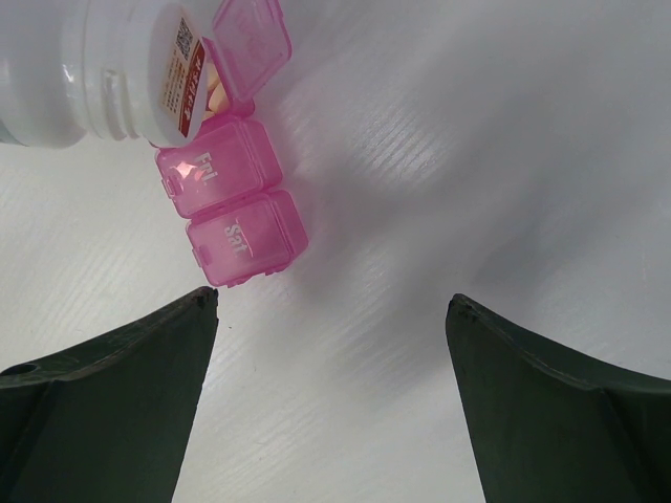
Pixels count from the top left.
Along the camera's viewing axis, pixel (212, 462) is 216 millimeters out.
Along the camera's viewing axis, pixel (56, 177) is 192 millimeters out.
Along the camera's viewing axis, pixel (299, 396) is 190 millimeters out.
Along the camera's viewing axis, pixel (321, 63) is 149 millimeters out.
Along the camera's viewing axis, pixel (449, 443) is 177 millimeters out.
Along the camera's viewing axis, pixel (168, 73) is 110 millimeters out.
